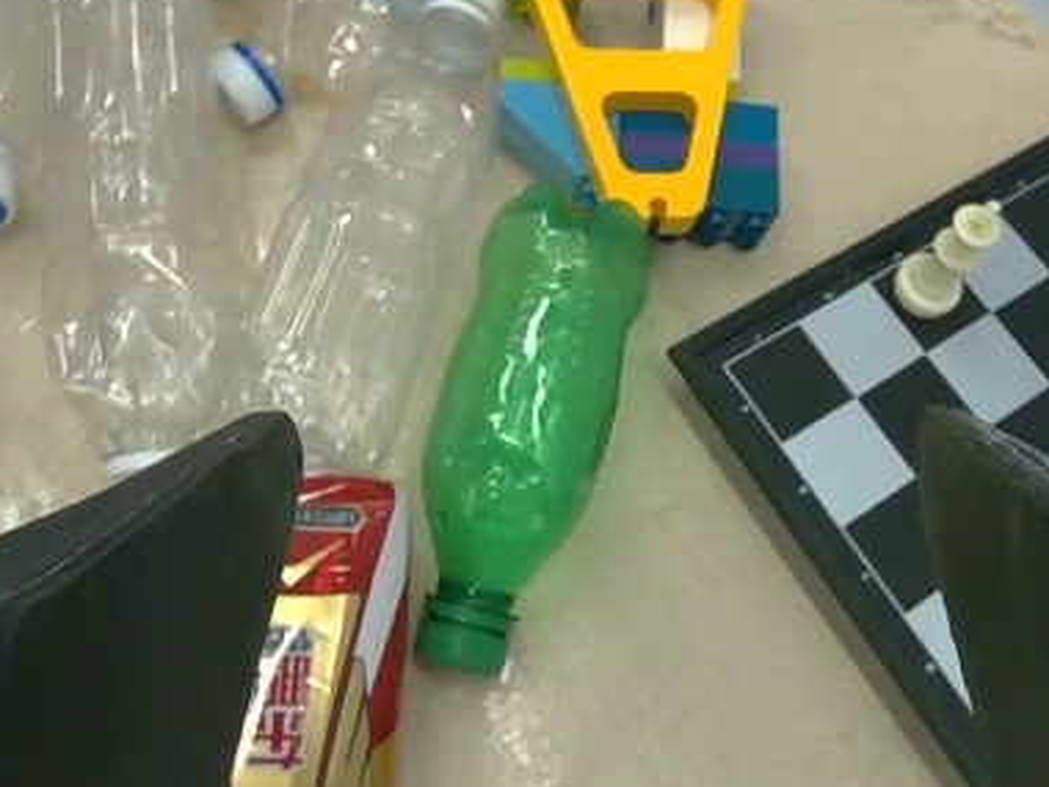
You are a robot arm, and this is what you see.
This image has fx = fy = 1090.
Input: Is it a mistake to think the green cap at column 467, row 622 is smaller in real life than the green bottle at column 528, row 393?
Output: no
Input: Is it a mistake to try to cover the green cap at column 467, row 622 with a cloth cut exactly to the outline of the green bottle at column 528, row 393?
Output: no
